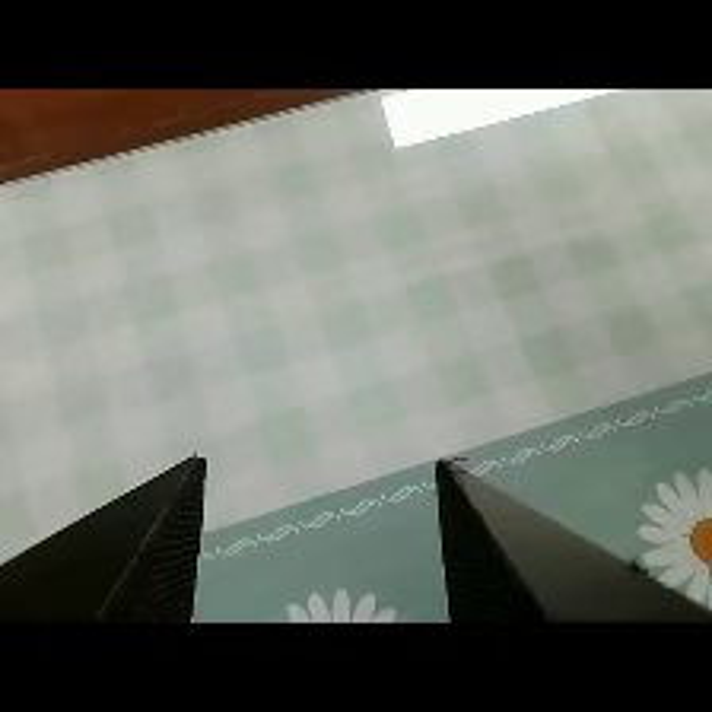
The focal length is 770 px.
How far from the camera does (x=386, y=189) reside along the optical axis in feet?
2.280

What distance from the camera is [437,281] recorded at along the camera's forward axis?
665 millimetres

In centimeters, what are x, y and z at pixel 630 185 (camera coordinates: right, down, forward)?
(27.4, -16.7, 69.9)

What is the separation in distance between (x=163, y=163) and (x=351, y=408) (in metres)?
0.288

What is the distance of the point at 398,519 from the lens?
0.598 meters

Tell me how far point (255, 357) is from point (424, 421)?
5.87 inches

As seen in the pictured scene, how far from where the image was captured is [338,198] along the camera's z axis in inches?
27.18

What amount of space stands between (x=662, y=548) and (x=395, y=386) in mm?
244

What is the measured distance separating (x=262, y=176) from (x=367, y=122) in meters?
0.114

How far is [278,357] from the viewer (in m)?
0.639

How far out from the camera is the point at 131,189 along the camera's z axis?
689mm

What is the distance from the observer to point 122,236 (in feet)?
2.209

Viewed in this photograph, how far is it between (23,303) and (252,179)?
0.747ft

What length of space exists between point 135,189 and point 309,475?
12.04 inches

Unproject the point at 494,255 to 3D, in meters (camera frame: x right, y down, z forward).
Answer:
(0.144, -0.100, 0.674)

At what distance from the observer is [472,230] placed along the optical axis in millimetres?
683

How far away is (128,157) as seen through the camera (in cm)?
70.0

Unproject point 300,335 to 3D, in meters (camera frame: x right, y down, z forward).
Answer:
(-0.026, -0.028, 0.646)
